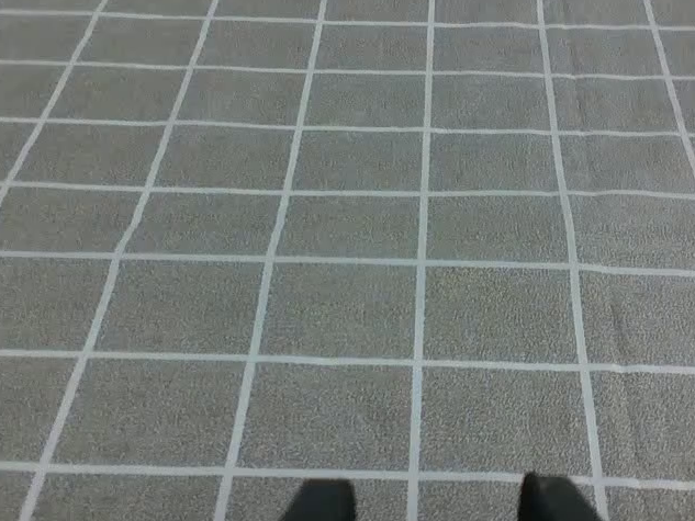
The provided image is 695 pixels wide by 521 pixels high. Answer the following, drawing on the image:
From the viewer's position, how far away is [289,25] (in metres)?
0.446

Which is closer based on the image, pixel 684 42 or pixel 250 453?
pixel 250 453

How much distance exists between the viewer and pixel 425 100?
39.8 cm

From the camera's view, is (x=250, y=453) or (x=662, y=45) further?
(x=662, y=45)

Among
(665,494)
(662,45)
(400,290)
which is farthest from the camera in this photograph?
(662,45)

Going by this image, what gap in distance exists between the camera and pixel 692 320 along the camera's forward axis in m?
0.302

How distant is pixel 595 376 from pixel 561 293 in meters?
0.036

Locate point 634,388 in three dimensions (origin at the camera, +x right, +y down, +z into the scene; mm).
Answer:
(83, 37, 283)

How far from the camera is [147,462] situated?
0.269 metres

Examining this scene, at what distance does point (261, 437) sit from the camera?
0.274 m

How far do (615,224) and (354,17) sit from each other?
17.4cm

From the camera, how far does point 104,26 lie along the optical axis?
1.465 feet

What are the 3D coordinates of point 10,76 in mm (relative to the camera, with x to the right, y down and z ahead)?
(-137, -75, 416)

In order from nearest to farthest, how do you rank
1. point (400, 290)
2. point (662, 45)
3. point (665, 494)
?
point (665, 494)
point (400, 290)
point (662, 45)

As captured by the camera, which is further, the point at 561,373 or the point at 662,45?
the point at 662,45

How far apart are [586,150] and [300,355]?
0.146m

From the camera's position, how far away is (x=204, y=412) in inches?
11.07

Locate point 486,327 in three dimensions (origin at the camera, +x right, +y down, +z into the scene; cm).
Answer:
(4.3, 2.1, 30.3)

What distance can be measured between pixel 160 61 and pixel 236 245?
125mm

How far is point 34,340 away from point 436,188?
14.5cm

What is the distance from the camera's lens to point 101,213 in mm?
348

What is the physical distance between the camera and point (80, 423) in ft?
0.915

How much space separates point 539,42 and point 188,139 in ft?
0.526
